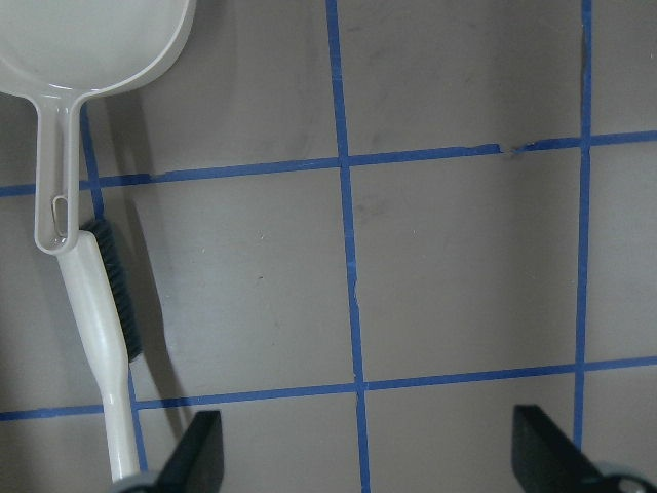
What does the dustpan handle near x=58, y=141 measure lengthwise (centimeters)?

13.3 cm or so.

